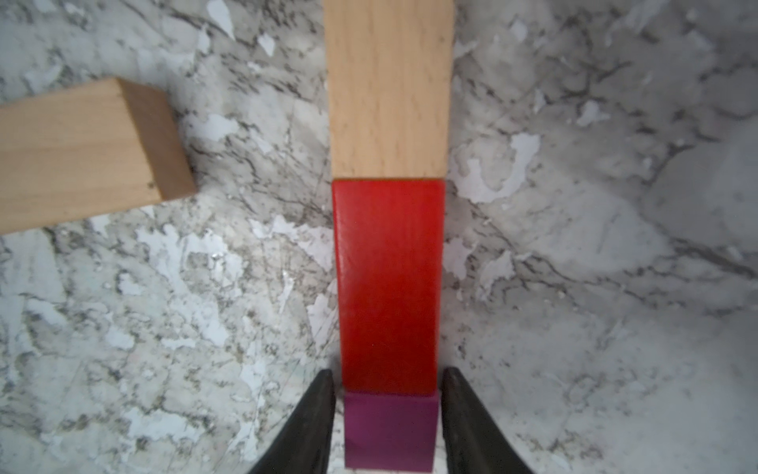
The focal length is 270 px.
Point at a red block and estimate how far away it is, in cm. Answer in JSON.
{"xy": [388, 214], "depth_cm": 6.9}
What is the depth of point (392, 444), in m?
0.09
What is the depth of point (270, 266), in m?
0.09
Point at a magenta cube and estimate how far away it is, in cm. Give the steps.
Position in the image: (391, 423)
Edges: (344, 431), (436, 432)
Apparent size = √((436 − 344)² + (432 − 431)²) = 92 px
True size ≈ 3.0 cm
Depth = focal length × true size / apparent size = 270 × 3.0 / 92 = 8.8 cm
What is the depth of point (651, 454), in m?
0.10
